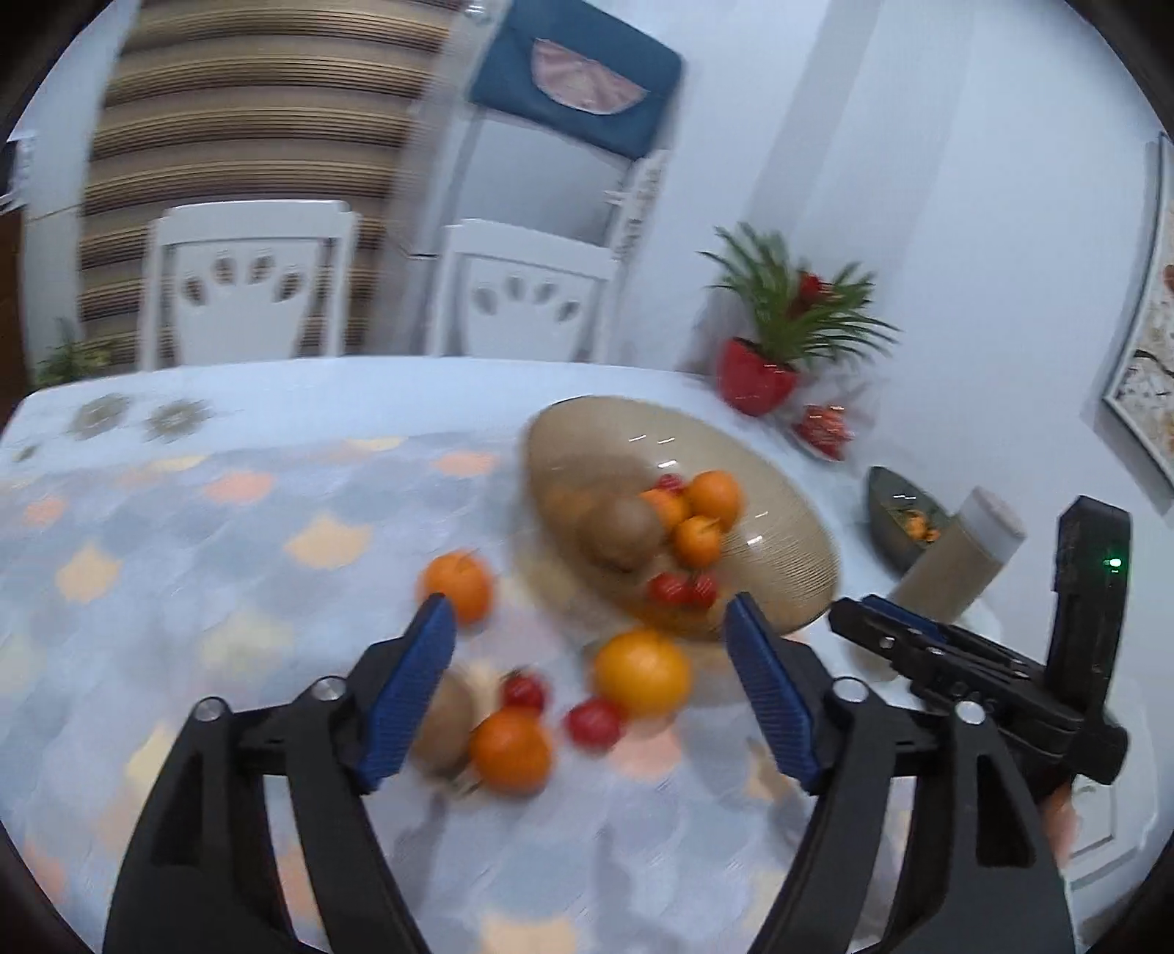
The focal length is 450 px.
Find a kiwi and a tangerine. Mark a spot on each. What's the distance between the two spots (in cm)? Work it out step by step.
Kiwi: pixel (621, 531), depth ≈ 32.4 cm
Tangerine: pixel (511, 753), depth ≈ 17.7 cm
Offset in the image plane ≈ 10.5 cm
Depth offset = 32.4 - 17.7 = 14.7 cm
Distance = sqrt(offset in the image plane^2 + depth offset^2) = sqrt(10.5^2 + 14.7^2) = 18.1 cm
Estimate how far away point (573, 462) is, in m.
0.390
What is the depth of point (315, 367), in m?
0.448
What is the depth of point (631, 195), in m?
0.812
